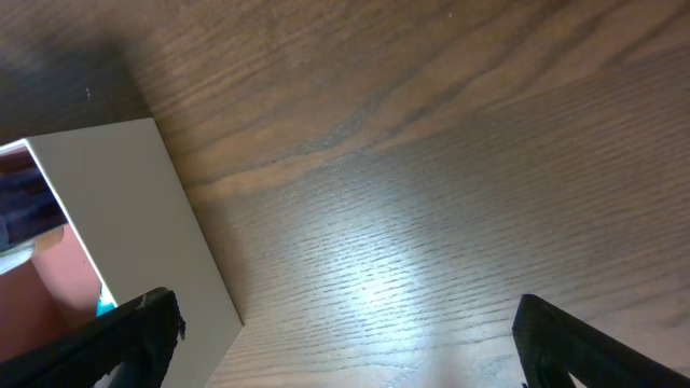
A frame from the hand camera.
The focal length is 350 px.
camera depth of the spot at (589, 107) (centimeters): 20.3
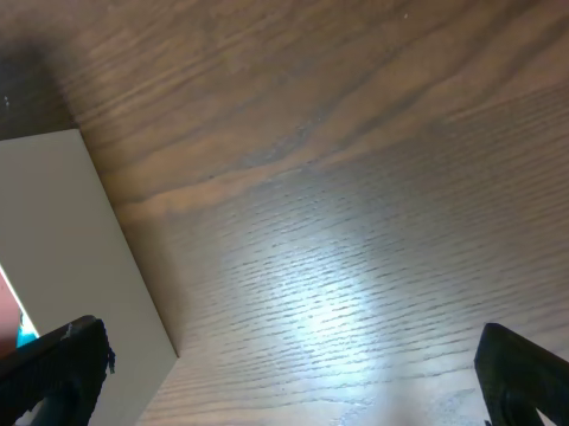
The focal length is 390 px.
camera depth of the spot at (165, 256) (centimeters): 27.6
